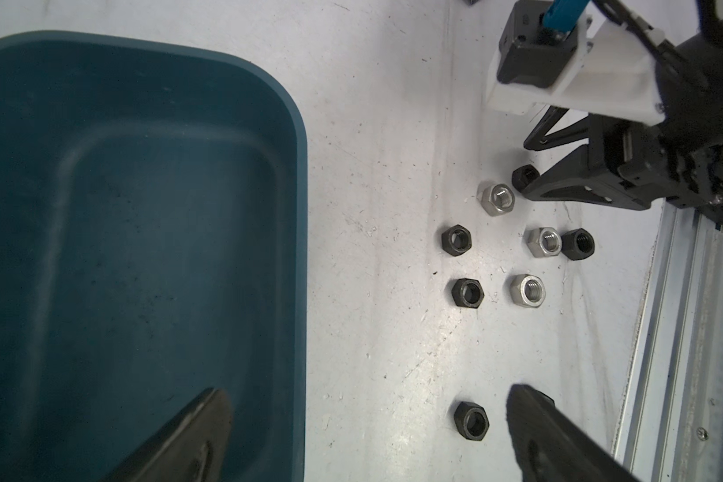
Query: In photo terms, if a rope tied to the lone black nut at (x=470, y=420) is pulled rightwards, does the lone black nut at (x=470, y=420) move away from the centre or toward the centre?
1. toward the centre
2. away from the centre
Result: 2
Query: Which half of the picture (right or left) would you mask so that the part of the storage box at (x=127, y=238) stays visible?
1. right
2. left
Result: 1
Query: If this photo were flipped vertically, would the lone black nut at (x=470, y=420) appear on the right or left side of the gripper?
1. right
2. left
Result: 1
